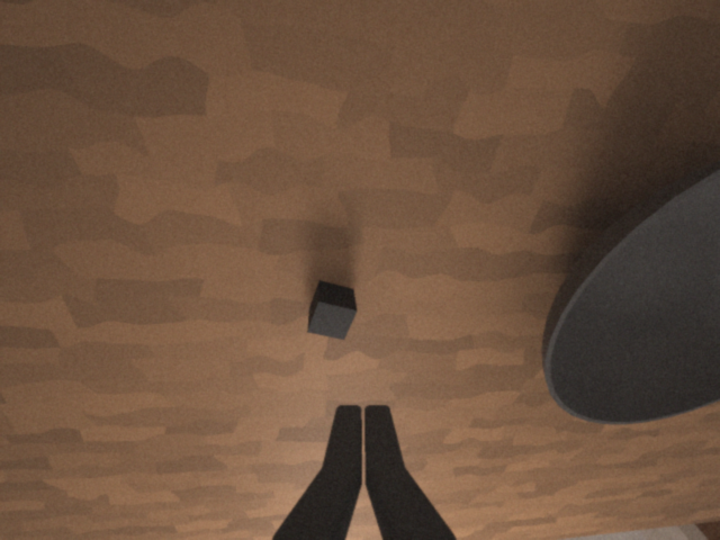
sensor-to-bowl at column 642, row 312 distance:
7.8 in
measured distance the cube at column 332, row 311 to the bowl at column 642, row 312:
8.3 in
farthest of pixel column 492, row 410 and the cube at column 332, row 311:
Pixel column 492, row 410
measured depth of pixel column 433, row 297:
7.1 in
pixel column 633, row 188 minus pixel column 496, row 75 depth:
1.3 in
